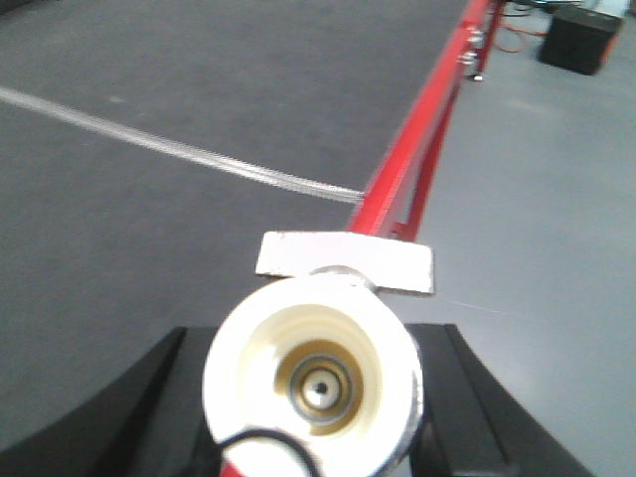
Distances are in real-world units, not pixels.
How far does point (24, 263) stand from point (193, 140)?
0.280 meters

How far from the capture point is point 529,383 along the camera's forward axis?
4.711 feet

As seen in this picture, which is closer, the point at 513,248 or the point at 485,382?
the point at 485,382

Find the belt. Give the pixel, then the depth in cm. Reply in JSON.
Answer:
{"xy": [200, 120], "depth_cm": 75.6}

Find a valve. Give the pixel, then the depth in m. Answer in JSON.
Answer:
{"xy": [312, 384], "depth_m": 0.108}

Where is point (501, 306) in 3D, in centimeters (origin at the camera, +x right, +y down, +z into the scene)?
(64.2, 29.7, 162.9)

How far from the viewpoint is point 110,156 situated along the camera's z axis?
719 millimetres

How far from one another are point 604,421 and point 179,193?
53.37 inches

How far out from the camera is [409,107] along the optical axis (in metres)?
0.877

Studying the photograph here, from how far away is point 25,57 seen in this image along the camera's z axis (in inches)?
31.95

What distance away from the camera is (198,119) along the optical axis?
75.8 centimetres

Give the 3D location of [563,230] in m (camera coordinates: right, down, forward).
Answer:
(0.996, 0.052, 1.914)

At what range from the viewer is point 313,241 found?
0.169 m

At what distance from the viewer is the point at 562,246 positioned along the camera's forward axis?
185.1 centimetres

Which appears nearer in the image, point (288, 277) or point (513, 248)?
point (288, 277)

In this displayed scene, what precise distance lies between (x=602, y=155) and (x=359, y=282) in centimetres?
259.2

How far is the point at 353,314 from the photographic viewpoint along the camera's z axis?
0.102 metres

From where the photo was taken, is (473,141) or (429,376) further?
(473,141)

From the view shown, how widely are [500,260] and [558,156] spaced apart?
2.723ft
